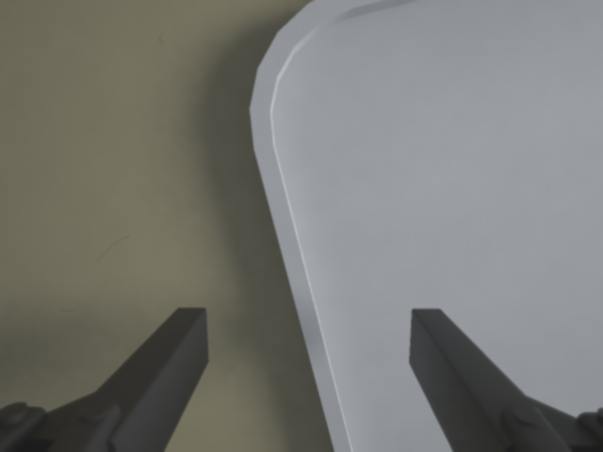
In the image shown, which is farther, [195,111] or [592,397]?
[592,397]

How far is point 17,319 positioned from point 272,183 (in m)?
0.12

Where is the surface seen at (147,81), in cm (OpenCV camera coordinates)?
(-5.7, -5.3, 13.8)

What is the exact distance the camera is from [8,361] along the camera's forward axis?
159 millimetres

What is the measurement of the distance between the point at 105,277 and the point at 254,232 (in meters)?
0.06

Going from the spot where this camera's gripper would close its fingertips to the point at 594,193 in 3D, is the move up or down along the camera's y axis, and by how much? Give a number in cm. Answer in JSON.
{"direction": "up", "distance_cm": 4.9}

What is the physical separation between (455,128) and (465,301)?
7.0cm

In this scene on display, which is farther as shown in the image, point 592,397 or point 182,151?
point 592,397

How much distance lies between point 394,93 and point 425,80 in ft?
0.04

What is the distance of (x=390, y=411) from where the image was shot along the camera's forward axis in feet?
0.54

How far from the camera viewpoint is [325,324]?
0.15 m

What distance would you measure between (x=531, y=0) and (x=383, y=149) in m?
0.07

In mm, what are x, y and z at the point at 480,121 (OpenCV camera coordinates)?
(67, -39, 141)

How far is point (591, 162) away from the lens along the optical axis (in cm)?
14.5

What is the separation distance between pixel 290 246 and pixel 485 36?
103 mm

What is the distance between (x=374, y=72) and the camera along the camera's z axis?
0.14m

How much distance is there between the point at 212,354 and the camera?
0.526ft

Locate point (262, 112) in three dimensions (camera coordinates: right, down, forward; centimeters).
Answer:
(-1.3, -3.9, 12.9)

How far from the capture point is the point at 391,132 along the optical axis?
0.14 m

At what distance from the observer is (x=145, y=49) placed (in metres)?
0.14

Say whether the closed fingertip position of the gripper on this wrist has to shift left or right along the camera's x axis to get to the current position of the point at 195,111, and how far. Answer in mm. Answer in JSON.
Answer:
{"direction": "left", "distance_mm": 42}

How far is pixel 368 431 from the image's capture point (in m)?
0.17

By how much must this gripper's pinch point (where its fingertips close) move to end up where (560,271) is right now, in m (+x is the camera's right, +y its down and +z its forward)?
(0.103, -0.018, 0.028)

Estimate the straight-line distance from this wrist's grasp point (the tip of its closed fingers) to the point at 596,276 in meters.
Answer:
0.12
